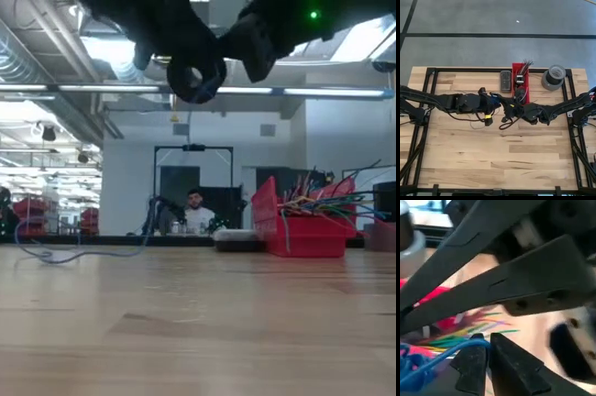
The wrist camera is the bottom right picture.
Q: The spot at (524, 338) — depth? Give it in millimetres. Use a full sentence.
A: In this image, the depth of the spot at (524, 338) is roughly 400 mm.
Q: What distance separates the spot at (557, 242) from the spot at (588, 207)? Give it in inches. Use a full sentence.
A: The 3D distance between the spot at (557, 242) and the spot at (588, 207) comes to 0.8 in.
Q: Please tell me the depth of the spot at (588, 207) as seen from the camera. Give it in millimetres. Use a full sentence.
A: From the lens, the spot at (588, 207) is about 108 mm away.
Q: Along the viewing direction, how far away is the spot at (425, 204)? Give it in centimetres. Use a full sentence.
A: From the lens, the spot at (425, 204) is about 263.2 cm away.
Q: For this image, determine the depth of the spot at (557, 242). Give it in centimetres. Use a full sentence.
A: The spot at (557, 242) lies at roughly 10.2 cm from the camera.
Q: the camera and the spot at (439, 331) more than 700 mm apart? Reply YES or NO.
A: NO
